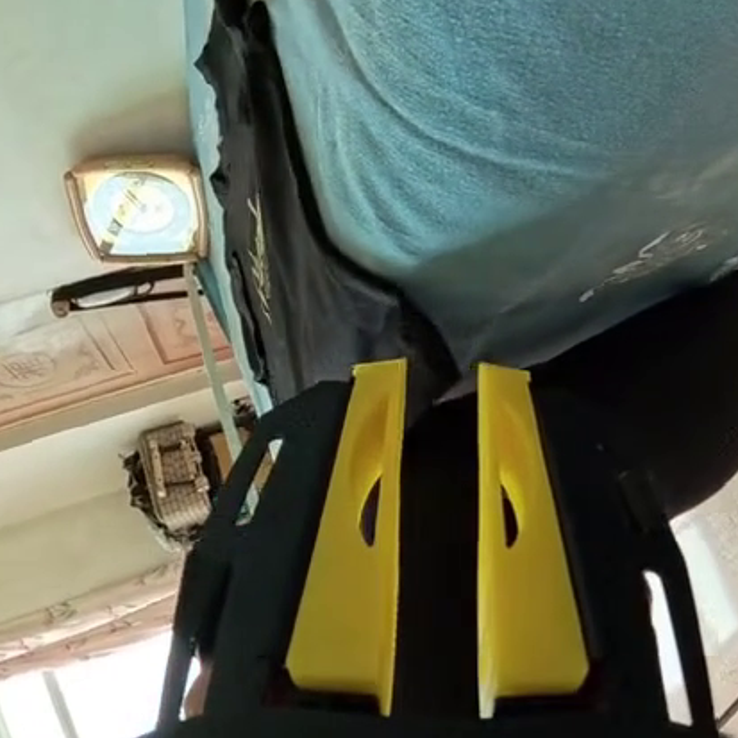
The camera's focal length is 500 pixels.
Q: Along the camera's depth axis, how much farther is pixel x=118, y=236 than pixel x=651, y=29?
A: 4.5 feet
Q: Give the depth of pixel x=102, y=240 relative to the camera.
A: 4.9 feet
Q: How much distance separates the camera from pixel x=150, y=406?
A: 8.9 feet
